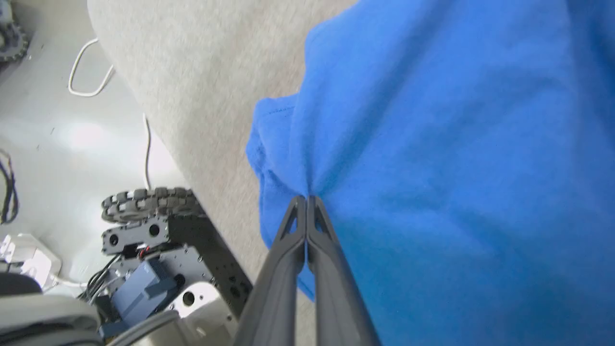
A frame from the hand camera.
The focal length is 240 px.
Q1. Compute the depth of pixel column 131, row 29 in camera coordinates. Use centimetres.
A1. 26.1 cm

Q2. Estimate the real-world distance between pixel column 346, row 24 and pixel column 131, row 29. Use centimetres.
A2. 26.3 cm

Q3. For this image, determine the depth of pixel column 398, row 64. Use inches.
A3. 4.9 in

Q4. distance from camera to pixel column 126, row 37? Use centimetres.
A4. 26.2 cm

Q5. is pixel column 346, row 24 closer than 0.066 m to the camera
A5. no

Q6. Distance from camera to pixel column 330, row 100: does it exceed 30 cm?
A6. no

